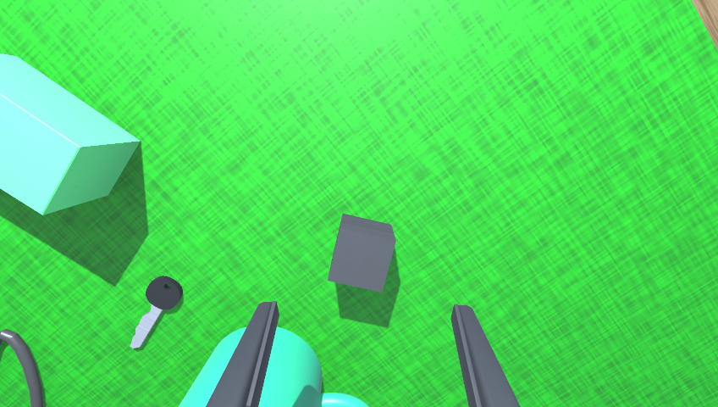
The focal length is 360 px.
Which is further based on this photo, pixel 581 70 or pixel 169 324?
pixel 169 324

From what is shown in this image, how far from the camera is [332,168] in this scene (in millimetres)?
196

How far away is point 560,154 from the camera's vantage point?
0.194 m

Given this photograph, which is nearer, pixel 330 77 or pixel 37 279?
pixel 330 77

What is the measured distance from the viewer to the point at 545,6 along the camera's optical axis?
17.8 centimetres

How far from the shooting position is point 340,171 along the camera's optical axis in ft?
0.646

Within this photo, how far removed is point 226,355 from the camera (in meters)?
0.193

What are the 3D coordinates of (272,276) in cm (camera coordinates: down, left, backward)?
(4.3, 5.0, -21.1)

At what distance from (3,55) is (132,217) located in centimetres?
9.5

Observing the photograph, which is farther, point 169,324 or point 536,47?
point 169,324

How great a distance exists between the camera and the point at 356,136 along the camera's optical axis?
0.631 ft

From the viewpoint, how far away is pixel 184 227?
204 millimetres

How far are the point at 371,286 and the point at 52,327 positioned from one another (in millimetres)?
197

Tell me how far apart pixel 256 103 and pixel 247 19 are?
4.0 cm

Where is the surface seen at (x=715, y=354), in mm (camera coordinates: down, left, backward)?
(92, -218, -221)

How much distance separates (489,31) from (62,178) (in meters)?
0.207

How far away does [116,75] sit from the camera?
18.6cm
